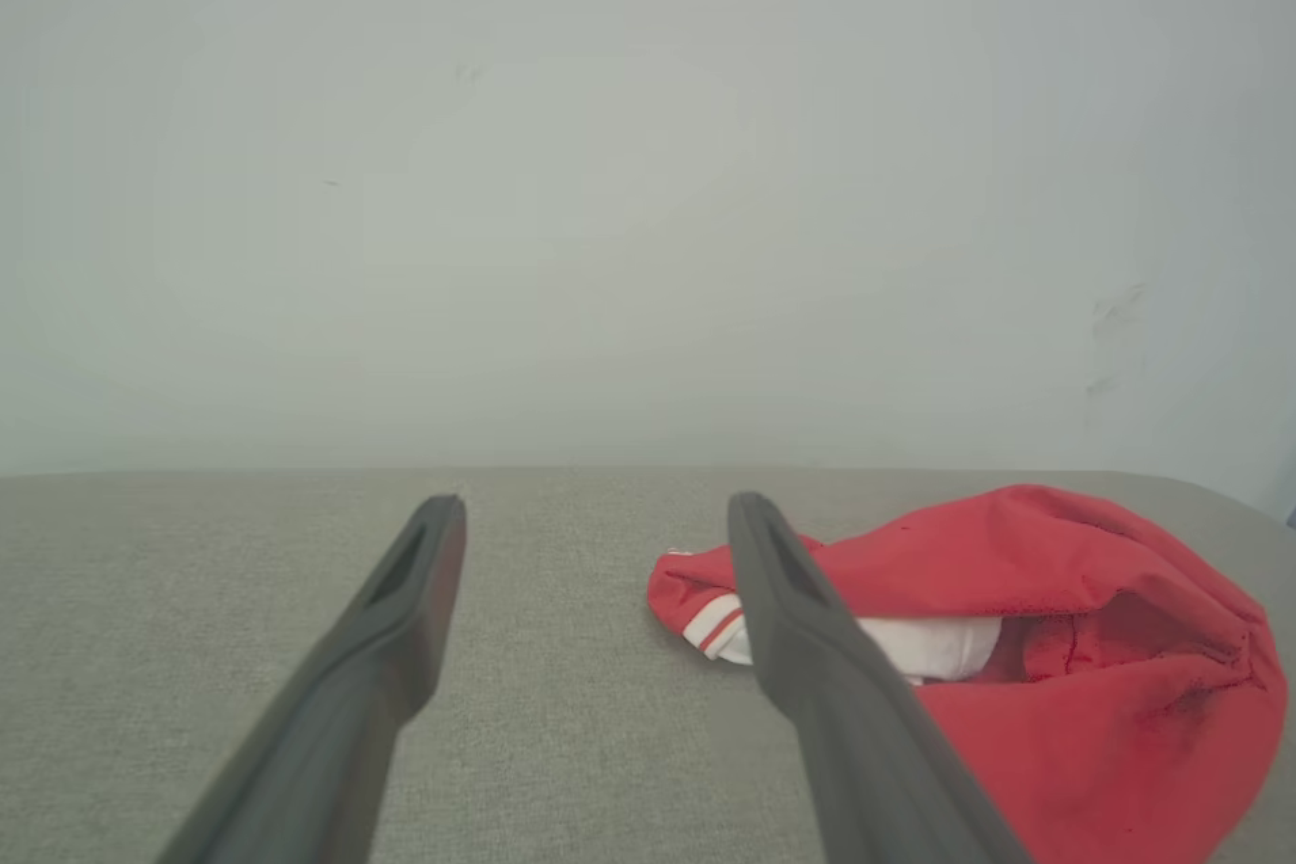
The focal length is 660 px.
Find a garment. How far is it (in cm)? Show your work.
Pixel: (1109, 723)
Edge pixels: (974, 498), (1222, 836)
Apparent size = √((1222 - 974)² + (836 - 498)²) = 419 px
Physical size ≈ 16.1 cm
Depth = focal length × physical size / apparent size = 660 × 16.1 / 419 = 25.4 cm
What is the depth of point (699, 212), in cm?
59.9
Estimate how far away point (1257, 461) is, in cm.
91.2
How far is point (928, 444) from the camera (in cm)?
77.6
